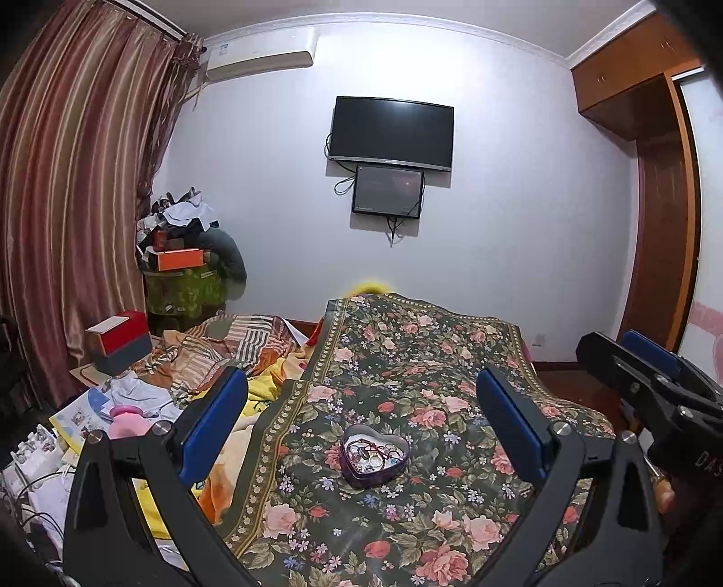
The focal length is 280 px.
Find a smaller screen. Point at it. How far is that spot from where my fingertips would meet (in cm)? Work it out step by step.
Where the fingertips would meet: pixel (361, 363), depth: about 13.1 cm
Smaller screen: pixel (387, 192), depth: about 154.4 cm
Forward = object depth - fingertip depth = 154.4 - 13.1 = 141.3 cm
Right of the fingertips: about 14.8 cm
Down from the fingertips: about -61.0 cm
Distance = sqrt(forward^2 + right^2 + down^2) = sqrt(141.3^2 + 14.8^2 + (-61.0)^2) = 154.6 cm
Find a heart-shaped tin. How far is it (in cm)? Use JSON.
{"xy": [375, 461], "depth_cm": 33.7}
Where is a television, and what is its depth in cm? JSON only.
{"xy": [391, 133], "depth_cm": 146.7}
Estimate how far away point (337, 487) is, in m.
0.302
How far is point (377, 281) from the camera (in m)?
1.752
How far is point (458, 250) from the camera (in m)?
1.661
